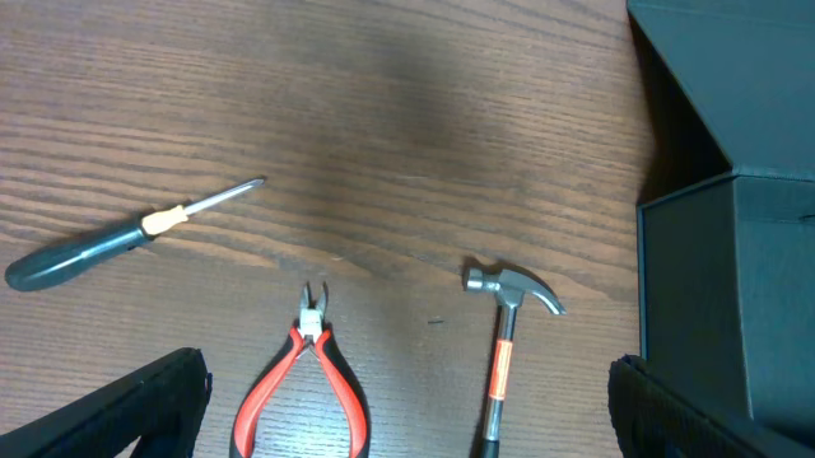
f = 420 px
Suppose the image is mirrored across its horizontal midline. Is the dark-handled screwdriver at pixel (x=60, y=261) then left or right of centre?
left
To start with the leftmost of the two items in the image, which should the arm pick up, the pliers at pixel (x=310, y=332) or the hammer at pixel (x=507, y=284)?
the pliers
Measuring how far the hammer at pixel (x=507, y=284) is from the dark-handled screwdriver at pixel (x=60, y=261), with the tape's end hooked on the dark-handled screwdriver at pixel (x=60, y=261), which way does the tape run across the photo: right or left?
right
If this photo were flipped upside down, would the dark-handled screwdriver at pixel (x=60, y=261) appear above the pliers at pixel (x=310, y=332)?
no
